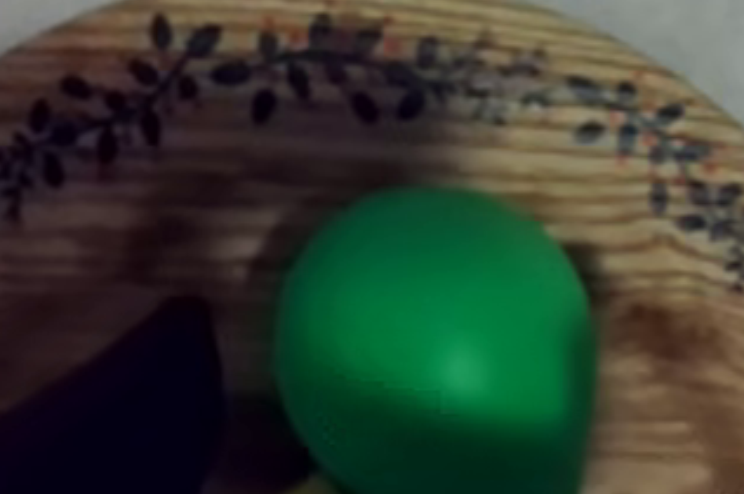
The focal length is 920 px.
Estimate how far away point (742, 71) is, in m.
0.246
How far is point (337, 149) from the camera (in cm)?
21.3
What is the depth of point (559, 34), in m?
0.228
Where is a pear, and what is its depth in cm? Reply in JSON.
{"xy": [436, 356], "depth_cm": 15.8}
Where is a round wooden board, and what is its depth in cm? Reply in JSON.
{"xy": [15, 165], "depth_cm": 19.2}
